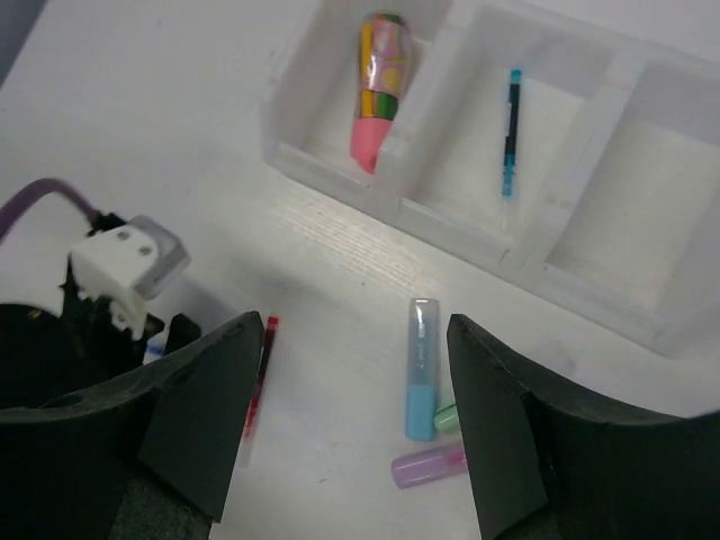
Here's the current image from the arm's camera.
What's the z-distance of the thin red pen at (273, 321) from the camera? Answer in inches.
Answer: Depth: 16.2 inches.
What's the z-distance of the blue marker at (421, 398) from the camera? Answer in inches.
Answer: Depth: 14.4 inches.
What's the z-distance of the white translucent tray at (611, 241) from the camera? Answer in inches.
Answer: Depth: 14.1 inches.
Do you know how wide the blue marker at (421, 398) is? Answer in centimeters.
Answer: Approximately 2.4 centimeters.
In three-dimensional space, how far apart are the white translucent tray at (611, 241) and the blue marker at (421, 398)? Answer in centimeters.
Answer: Looks like 20.2 centimeters.
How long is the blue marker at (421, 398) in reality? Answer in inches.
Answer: Looks like 4.6 inches.
